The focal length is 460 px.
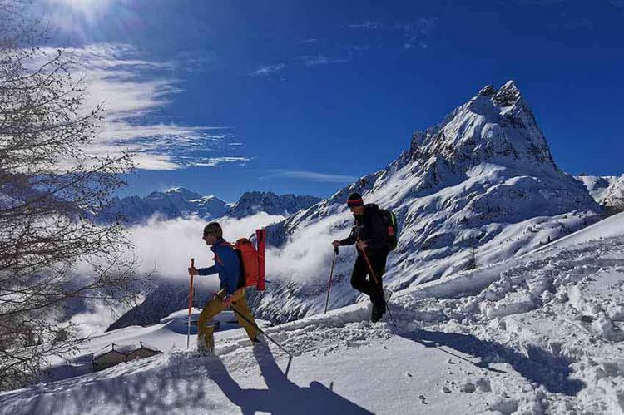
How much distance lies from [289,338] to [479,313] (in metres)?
3.89

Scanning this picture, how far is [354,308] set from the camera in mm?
9375

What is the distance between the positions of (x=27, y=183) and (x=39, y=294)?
6.87 feet

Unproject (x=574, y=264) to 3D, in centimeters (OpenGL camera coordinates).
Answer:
(675, -148, -1179)

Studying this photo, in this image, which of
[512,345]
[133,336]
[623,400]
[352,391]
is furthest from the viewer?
[133,336]

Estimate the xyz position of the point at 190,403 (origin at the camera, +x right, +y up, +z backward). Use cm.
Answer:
(-147, -238, -555)

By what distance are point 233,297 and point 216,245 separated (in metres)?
0.89

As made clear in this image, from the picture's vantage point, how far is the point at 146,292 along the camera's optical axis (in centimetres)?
1007

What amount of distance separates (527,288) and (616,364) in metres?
5.11

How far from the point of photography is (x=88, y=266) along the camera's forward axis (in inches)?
356

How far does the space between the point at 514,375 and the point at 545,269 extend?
6565mm

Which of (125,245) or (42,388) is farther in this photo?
(125,245)

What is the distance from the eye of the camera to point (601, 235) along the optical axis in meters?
17.0

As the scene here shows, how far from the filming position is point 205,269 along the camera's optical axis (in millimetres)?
7777

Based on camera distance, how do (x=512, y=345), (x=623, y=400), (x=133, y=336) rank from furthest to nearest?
(x=133, y=336) → (x=512, y=345) → (x=623, y=400)

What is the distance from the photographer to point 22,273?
8.63 m

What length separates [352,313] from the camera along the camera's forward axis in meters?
9.08

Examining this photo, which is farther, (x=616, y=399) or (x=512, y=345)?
(x=512, y=345)

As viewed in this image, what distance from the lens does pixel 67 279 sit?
8.95 meters

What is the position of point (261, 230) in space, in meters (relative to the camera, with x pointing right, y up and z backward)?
(-0.89, -0.41, -8.08)

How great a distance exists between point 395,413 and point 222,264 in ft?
12.0

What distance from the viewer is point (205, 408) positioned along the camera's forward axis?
5.42 m
